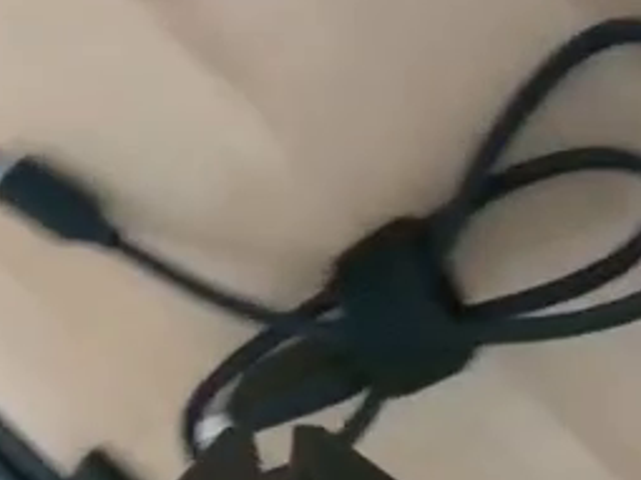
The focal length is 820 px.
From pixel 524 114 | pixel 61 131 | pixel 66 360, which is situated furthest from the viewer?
pixel 66 360

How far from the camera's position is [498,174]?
0.133 m

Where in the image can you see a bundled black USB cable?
(443, 295)

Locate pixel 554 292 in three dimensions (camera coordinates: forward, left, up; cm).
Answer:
(12.7, -3.4, -0.8)

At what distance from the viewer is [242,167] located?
0.146 meters

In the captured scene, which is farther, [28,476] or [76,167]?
[28,476]

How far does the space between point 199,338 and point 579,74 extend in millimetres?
83

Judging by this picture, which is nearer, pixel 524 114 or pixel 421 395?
pixel 524 114

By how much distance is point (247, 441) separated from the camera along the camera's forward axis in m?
0.098

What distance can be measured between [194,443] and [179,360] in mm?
18

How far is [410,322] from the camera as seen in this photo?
130 millimetres

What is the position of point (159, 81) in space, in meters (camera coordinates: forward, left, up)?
(0.144, 0.029, 0.028)

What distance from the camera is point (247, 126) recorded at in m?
0.143

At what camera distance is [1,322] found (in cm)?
17.7

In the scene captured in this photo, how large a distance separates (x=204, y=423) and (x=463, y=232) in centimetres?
6.4

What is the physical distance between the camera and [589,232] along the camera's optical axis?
0.438ft

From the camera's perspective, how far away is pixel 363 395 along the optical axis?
0.146 meters

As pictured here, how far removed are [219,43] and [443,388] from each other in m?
0.073
